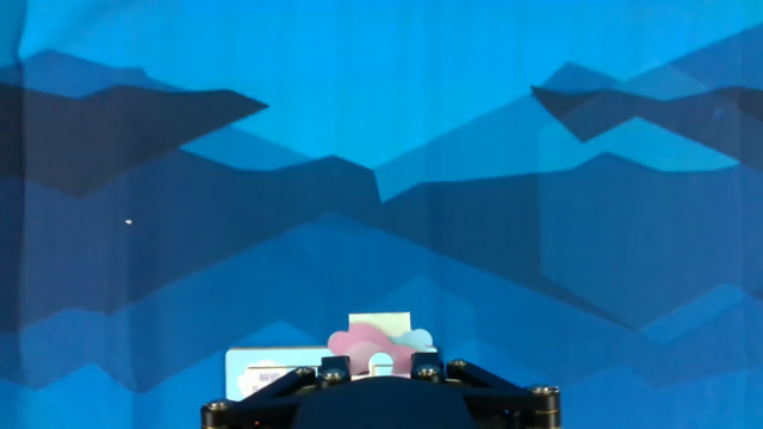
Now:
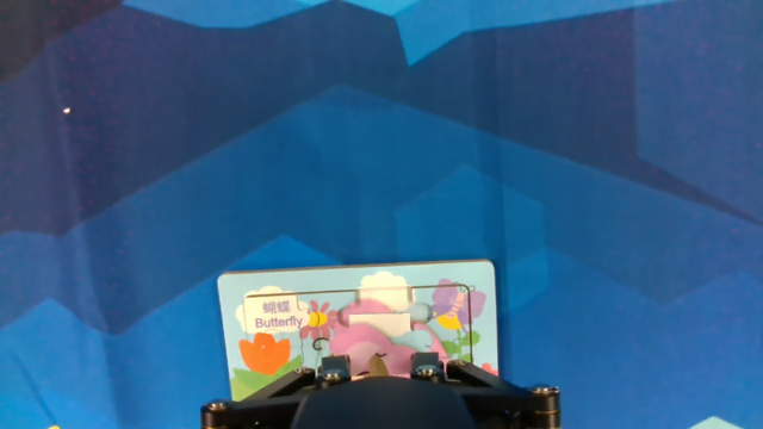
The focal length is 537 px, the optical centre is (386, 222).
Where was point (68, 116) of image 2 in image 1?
[128, 225]
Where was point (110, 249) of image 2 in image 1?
[145, 326]
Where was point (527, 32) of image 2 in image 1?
[465, 185]
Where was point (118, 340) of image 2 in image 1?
[143, 397]
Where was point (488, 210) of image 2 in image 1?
[435, 309]
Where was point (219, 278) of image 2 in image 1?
[227, 353]
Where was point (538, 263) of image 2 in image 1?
[471, 352]
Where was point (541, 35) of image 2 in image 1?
[475, 187]
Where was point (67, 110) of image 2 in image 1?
[128, 221]
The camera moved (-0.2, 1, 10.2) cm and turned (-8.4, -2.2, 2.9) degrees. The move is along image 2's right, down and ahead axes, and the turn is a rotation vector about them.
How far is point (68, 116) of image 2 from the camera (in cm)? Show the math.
Match in image 1: (128, 225)
Lens distortion: small
Without the rotation = (128, 225) rotated by (8.4, 2.2, -2.9) degrees = (149, 159)
Disparity in x = 149 - 68 = 81 px
Pixels from centre = 149 - 386 = -237 px
Depth = (focal length * move right - pixels from centre * move ahead) / disparity = (537 * (-0.2) - (-237) * 10.2) / 81 = (-107.4 - (-2417.4)) / 81 = 2310 / 81 = 28.5 cm
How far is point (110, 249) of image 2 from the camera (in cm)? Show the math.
Match in image 1: (145, 326)
Lens distortion: small
Without the rotation = (145, 326) rotated by (8.4, 2.2, -2.9) degrees = (177, 256)
Disparity in x = 177 - 110 = 67 px
Pixels from centre = 177 - 386 = -209 px
Depth = (focal length * move right - pixels from centre * move ahead) / disparity = (537 * (-0.2) - (-209) * 10.2) / 67 = (-107.4 - (-2131.8)) / 67 = 2024.4 / 67 = 30.2 cm
